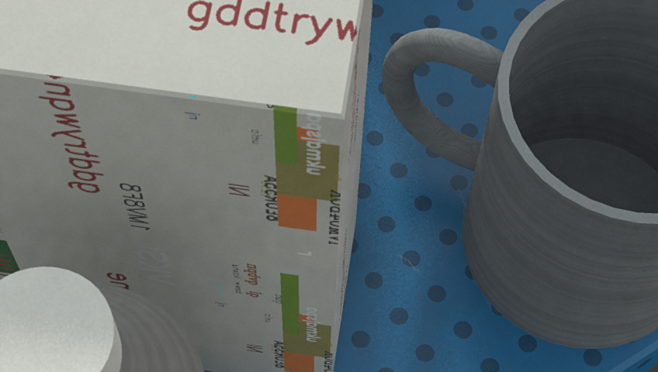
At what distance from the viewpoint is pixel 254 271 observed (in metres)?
0.340

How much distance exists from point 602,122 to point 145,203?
18.7 centimetres

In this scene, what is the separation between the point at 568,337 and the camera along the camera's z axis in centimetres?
41.5

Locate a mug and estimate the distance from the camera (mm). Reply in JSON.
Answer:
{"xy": [583, 138], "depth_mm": 452}

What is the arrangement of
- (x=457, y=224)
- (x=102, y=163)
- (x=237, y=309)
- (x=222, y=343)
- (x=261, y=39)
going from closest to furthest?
(x=261, y=39)
(x=102, y=163)
(x=237, y=309)
(x=222, y=343)
(x=457, y=224)

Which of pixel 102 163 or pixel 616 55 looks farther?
pixel 616 55

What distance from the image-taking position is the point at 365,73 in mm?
342

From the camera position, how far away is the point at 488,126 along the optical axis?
1.239 feet

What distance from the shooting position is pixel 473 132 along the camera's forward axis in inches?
18.01

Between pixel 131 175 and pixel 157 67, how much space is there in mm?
40

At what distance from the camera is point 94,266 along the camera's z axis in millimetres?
352

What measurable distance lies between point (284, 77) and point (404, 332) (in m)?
0.172

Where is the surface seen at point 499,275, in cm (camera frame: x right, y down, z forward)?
(5.3, 2.8, 40.8)

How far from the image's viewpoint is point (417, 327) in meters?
0.424

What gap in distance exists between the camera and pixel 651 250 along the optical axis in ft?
1.164

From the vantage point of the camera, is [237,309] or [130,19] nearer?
[130,19]

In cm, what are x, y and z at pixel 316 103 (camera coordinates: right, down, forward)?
(-0.2, -1.7, 26.6)
